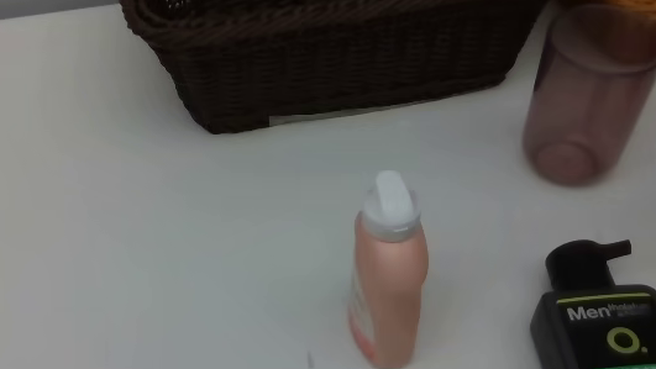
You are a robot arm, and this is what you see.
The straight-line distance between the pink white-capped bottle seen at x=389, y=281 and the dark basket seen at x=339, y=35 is 19.6cm.
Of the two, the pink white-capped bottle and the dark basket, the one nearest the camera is the pink white-capped bottle.
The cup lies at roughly 43.4cm from the camera.
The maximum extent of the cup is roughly 11.1cm.
